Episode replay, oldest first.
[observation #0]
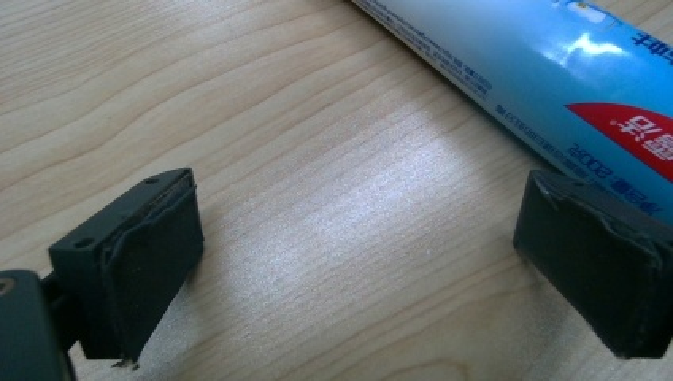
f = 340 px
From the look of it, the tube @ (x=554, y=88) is 8.9 centimeters from the camera.
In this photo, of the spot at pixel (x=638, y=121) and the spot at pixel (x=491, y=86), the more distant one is the spot at pixel (x=491, y=86).
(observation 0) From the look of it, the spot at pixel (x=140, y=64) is 12.5 centimeters from the camera.
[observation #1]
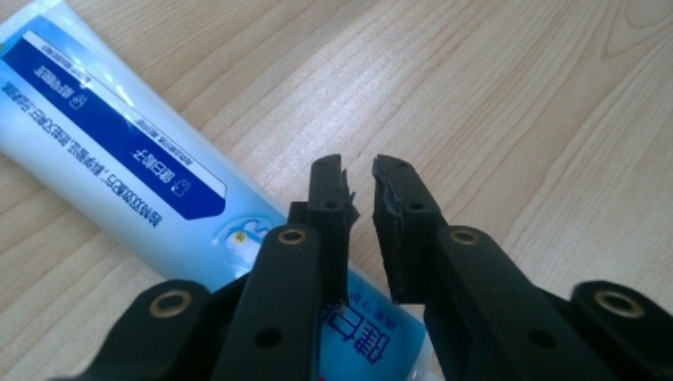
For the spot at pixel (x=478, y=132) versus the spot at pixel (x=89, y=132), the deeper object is the spot at pixel (x=478, y=132).
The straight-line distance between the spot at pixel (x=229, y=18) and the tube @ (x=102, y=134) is 8.2 centimeters.
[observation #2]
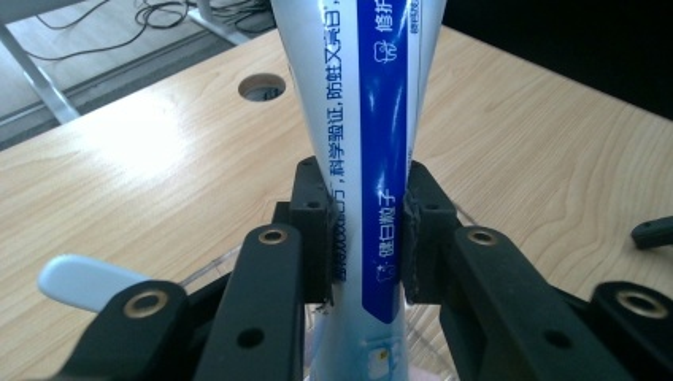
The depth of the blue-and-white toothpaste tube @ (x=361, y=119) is 8.3 centimeters.
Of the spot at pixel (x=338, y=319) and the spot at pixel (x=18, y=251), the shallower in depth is the spot at pixel (x=338, y=319).
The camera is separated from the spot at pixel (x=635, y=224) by 26.1 centimeters.
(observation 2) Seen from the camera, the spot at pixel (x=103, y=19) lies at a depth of 160.2 centimeters.
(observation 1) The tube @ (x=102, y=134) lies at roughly 10.2 centimeters from the camera.
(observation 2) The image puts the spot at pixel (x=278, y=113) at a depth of 33.1 centimeters.
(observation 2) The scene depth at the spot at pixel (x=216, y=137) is 31.0 centimeters.
